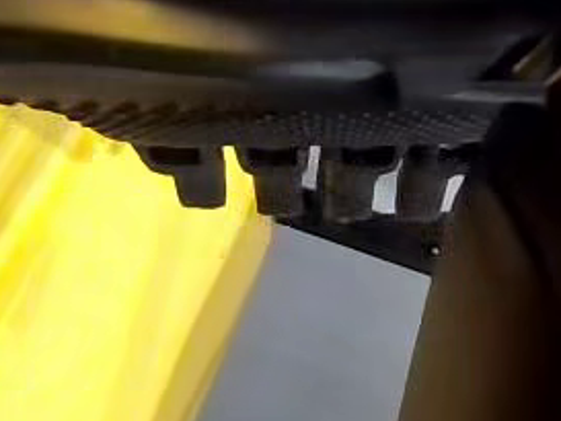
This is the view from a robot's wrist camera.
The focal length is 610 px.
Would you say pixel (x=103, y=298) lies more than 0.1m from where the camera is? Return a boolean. true
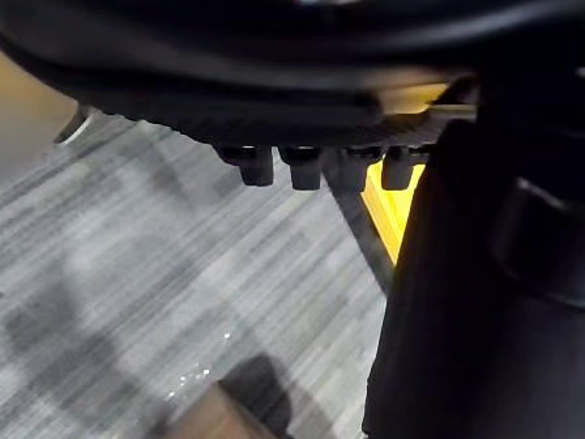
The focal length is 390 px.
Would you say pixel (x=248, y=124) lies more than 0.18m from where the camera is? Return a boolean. false
